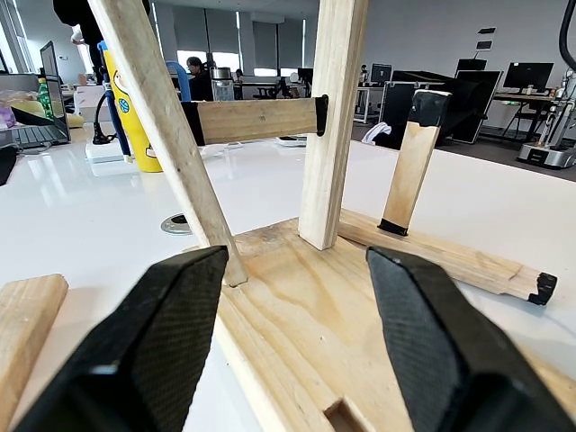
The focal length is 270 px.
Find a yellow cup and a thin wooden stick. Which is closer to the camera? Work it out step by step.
Yellow cup: pixel (147, 161), depth ≈ 51.3 cm
Thin wooden stick: pixel (122, 22), depth ≈ 11.9 cm
Depths: 11.9 < 51.3
Closer: thin wooden stick
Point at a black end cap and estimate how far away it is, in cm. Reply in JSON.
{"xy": [546, 283], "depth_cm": 21.3}
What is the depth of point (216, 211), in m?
0.170
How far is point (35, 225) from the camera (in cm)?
32.4
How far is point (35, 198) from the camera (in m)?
0.401
